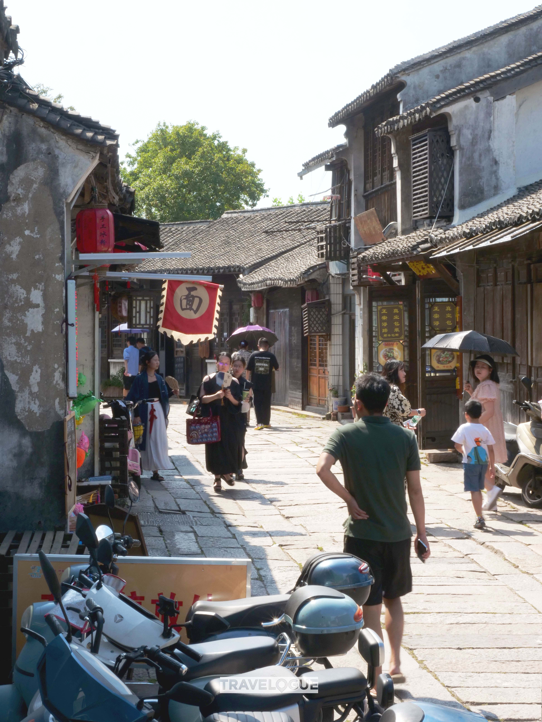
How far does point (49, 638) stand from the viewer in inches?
135

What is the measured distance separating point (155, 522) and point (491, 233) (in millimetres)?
5775

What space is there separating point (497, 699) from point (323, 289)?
16698mm

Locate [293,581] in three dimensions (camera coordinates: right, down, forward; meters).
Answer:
(0.19, 1.86, 6.63)

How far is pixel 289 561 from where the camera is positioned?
23.9 feet

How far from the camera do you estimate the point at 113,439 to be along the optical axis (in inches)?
384

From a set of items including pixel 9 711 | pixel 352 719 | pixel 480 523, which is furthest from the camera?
pixel 480 523

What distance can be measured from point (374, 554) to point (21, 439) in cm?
338

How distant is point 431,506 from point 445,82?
899 cm

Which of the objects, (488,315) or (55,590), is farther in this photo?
(488,315)

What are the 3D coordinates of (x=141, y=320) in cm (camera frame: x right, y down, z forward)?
(-423, -134, 2586)

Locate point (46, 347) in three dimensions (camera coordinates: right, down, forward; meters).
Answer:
(-1.87, -0.11, 6.59)

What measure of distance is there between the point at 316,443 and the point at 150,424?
5255 mm

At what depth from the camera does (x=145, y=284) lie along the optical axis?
26.1m

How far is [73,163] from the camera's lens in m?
6.64

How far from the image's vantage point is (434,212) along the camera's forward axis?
44.9ft

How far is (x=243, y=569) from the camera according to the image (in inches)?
183

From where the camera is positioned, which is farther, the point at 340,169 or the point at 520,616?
the point at 340,169

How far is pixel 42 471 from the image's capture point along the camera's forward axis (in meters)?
6.60

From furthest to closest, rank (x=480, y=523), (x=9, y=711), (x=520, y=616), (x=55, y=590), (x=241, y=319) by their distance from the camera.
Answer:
(x=241, y=319), (x=480, y=523), (x=520, y=616), (x=9, y=711), (x=55, y=590)

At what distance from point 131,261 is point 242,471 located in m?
5.57

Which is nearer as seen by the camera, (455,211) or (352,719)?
(352,719)

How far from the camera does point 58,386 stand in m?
6.62
